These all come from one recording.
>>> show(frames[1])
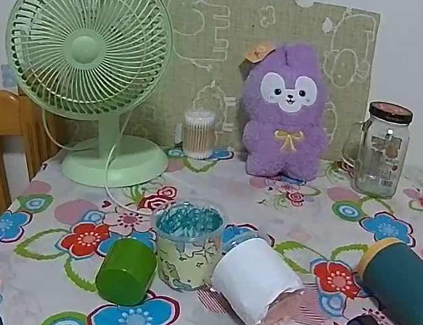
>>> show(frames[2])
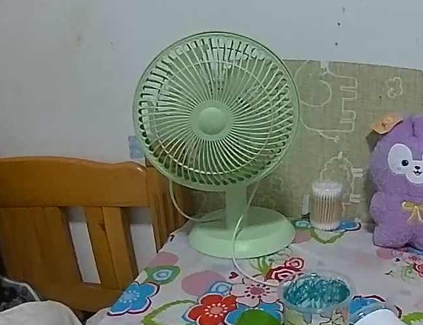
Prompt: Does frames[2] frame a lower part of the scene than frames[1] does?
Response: no

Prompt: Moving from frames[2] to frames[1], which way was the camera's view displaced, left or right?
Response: right

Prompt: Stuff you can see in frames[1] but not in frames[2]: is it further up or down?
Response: down

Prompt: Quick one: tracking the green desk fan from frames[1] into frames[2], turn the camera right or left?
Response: right

